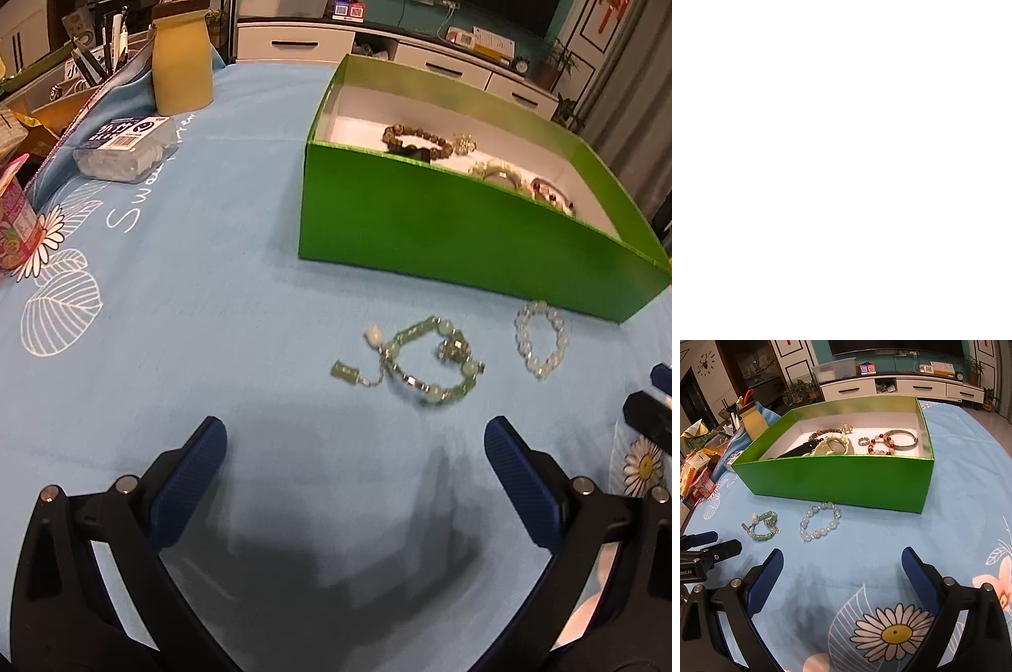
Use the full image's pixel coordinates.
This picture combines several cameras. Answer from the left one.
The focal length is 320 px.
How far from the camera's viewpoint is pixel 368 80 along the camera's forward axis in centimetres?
22.4

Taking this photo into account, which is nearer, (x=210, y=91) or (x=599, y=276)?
(x=599, y=276)

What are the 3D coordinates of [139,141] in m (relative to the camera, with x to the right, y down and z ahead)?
(-0.150, -0.143, 0.171)

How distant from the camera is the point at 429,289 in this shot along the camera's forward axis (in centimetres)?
17.5

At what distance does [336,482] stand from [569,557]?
0.318 feet

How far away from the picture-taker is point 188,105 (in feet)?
0.81

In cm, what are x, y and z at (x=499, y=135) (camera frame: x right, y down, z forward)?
(16.8, -21.0, 25.0)

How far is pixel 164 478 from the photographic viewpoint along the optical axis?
0.241ft

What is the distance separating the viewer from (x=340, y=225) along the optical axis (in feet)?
0.49

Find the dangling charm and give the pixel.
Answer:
[347, 372]

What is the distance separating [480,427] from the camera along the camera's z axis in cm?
14.1

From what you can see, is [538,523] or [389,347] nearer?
[538,523]

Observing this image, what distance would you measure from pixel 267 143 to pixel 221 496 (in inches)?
10.00

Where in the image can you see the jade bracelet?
(421, 362)

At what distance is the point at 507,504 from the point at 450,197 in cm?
14.8

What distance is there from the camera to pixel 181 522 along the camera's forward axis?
0.239 ft

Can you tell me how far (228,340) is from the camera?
0.478 ft

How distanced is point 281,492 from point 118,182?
25.1cm

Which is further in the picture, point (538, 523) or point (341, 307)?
point (341, 307)
